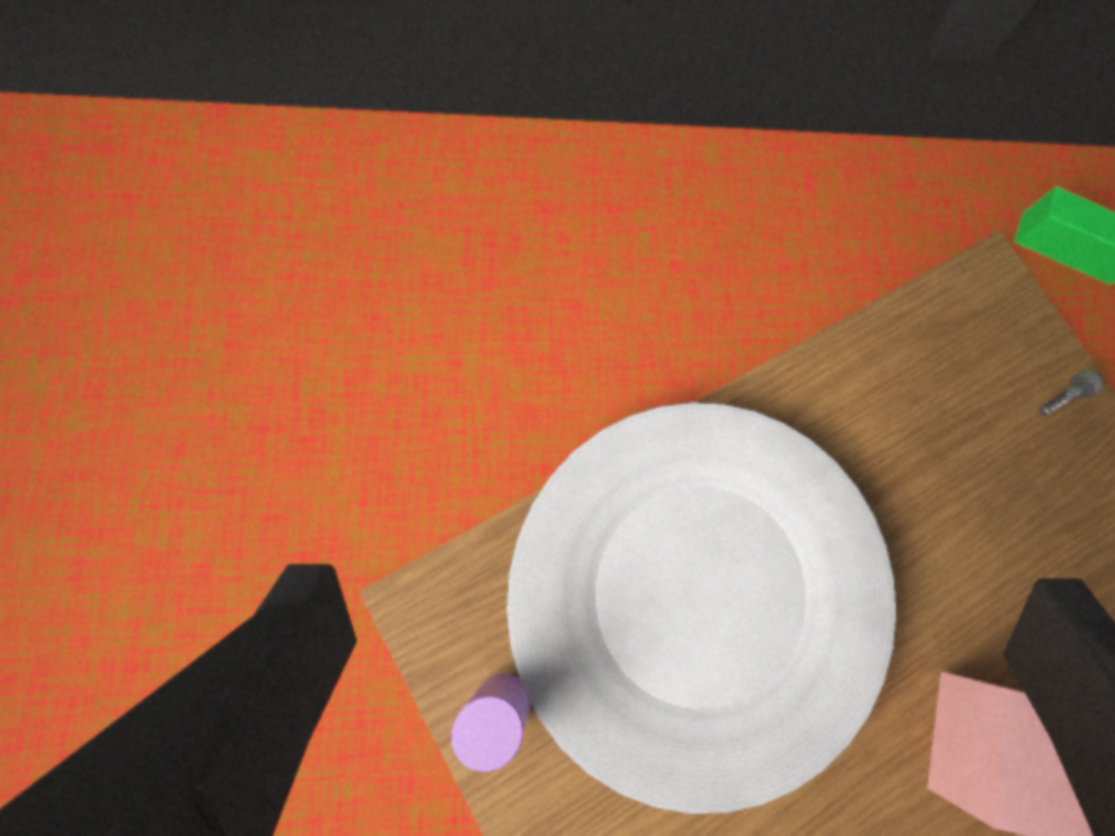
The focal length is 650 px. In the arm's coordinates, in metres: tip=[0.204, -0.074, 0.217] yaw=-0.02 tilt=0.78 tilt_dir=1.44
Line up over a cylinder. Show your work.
Cylinder: pixel (492, 723)
Spot straight below the gripper: (605, 583)
Offset right in the picture ≈ -0.041 m
Offset up in the picture ≈ -0.049 m
Picture right, in the arm's axes = (cos(yaw), sin(yaw)) = (cos(-0.02), sin(-0.02)) = (1.000, -0.020)
Picture up, in the arm's axes = (-sin(yaw), cos(yaw)) = (0.020, 1.000)
Move = offset right × picture right + offset up × picture up = -0.041 × (1.000, -0.020) + (-0.049) × (0.020, 1.000) = (-0.042, -0.048) m
Goal = tip + move = (0.204, -0.074) + (-0.042, -0.048) = (0.162, -0.122) m
Distance to move = √((-0.042)² + (-0.048)²) = 0.064 m
Already lined up (within 0.02 m)? 0.064 ≥ 0.02, so no
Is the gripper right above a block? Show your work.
Block: pixel (1000, 761)
Spot straight below the gripper: (605, 583)
Offset right in the picture ≈ 0.158 m
Offset up in the picture ≈ -0.065 m
Picture right, in the arm's axes = (cos(yaw), sin(yaw)) = (cos(-0.02), sin(-0.02)) = (1.000, -0.020)
Picture up, in the arm's axes = (-sin(yaw), cos(yaw)) = (0.020, 1.000)
Move = offset right × picture right + offset up × picture up = 0.158 × (1.000, -0.020) + (-0.065) × (0.020, 1.000) = (0.157, -0.068) m
Goal = tip + move = (0.204, -0.074) + (0.157, -0.068) = (0.361, -0.142) m
Distance to move = √(0.157² + (-0.068)²) = 0.171 m
Lined up (within 0.02 m)? 0.171 ≥ 0.02, so no
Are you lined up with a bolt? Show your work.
Bolt: pixel (1077, 389)
Spot straight below the gripper: (605, 583)
Offset right in the picture ≈ 0.247 m
Offset up in the picture ≈ 0.106 m
Picture right, in the arm's axes = (cos(yaw), sin(yaw)) = (cos(-0.02), sin(-0.02)) = (1.000, -0.020)
Picture up, in the arm's axes = (-sin(yaw), cos(yaw)) = (0.020, 1.000)
Move = offset right × picture right + offset up × picture up = 0.247 × (1.000, -0.020) + 0.106 × (0.020, 1.000) = (0.249, 0.101) m
Goal = tip + move = (0.204, -0.074) + (0.249, 0.101) = (0.453, 0.027) m
Distance to move = √(0.249² + 0.101²) = 0.269 m
Lined up (within 0.02 m)? 0.269 ≥ 0.02, so no
